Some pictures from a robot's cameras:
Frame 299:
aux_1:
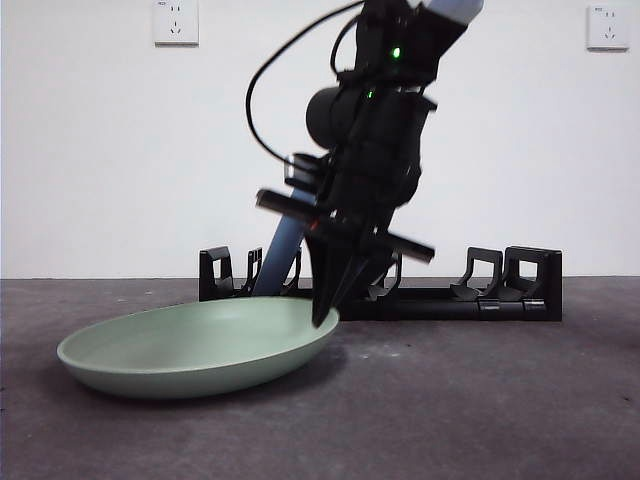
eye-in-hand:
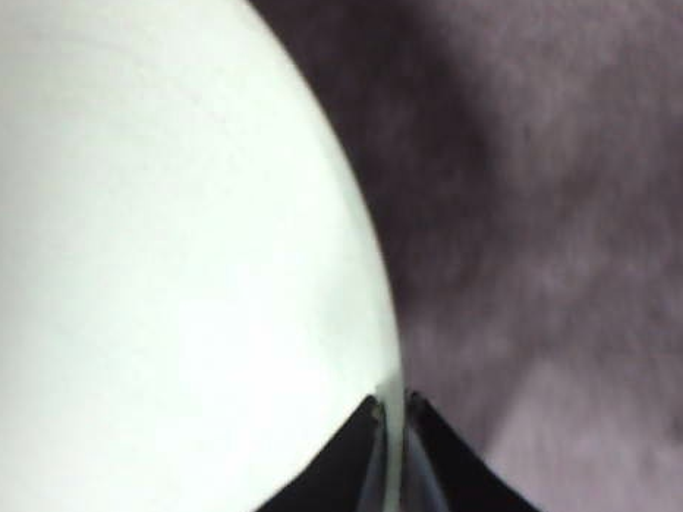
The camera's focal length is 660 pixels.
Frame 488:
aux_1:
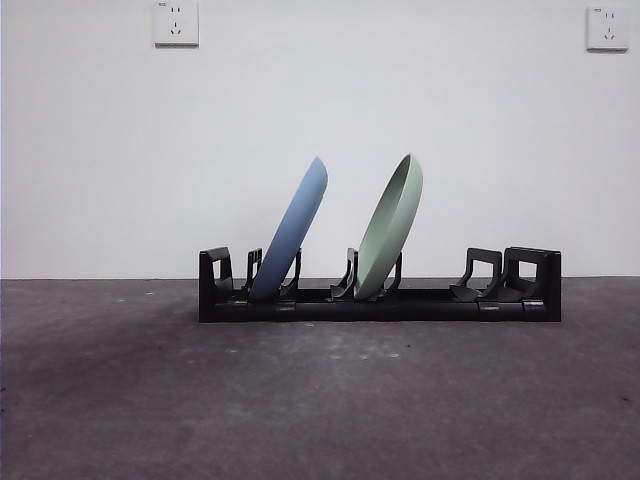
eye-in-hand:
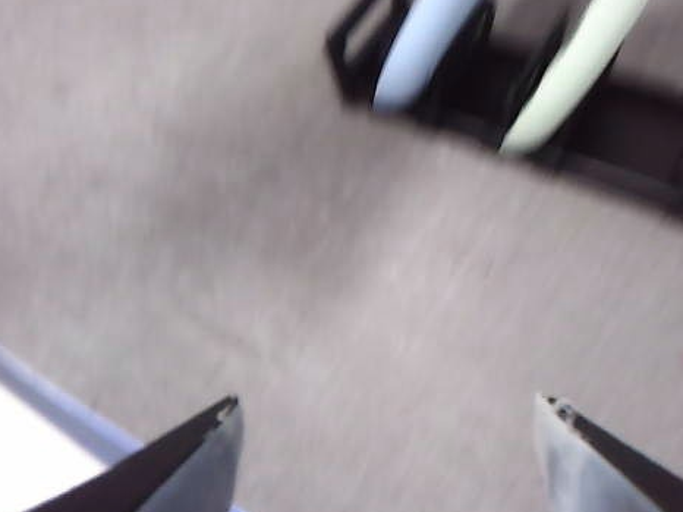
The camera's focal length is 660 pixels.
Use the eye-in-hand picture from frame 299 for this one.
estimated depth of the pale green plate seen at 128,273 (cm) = 17
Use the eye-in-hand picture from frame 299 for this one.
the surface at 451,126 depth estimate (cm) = 14
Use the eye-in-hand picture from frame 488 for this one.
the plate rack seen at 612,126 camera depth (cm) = 55
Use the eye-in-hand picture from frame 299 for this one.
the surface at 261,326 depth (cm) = 16
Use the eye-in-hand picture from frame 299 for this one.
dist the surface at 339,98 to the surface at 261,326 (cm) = 6
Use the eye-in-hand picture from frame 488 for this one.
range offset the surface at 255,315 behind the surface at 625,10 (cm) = 15
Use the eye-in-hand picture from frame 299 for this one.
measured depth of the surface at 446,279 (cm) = 15
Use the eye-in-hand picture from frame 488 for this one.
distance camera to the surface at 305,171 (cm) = 61
